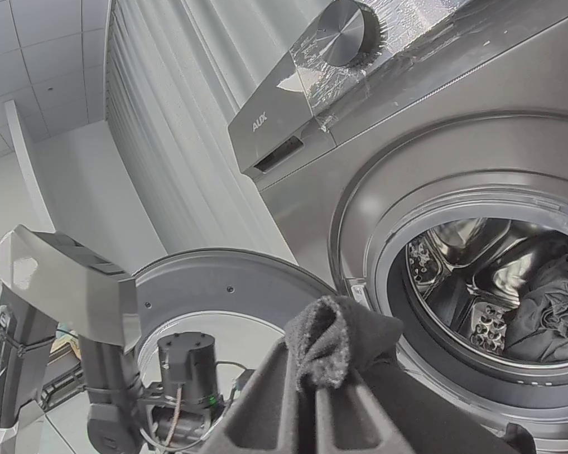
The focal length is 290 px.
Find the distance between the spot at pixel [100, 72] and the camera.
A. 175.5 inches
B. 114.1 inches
B.
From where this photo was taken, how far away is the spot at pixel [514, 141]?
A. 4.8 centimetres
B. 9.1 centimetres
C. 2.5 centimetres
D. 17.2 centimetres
D.
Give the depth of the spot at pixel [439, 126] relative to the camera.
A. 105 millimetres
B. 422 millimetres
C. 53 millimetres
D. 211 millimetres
D.
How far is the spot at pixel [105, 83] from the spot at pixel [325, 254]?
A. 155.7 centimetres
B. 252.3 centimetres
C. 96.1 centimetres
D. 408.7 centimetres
D.
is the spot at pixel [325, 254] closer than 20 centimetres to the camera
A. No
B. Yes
A.
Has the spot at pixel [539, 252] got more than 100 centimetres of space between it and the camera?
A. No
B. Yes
A.
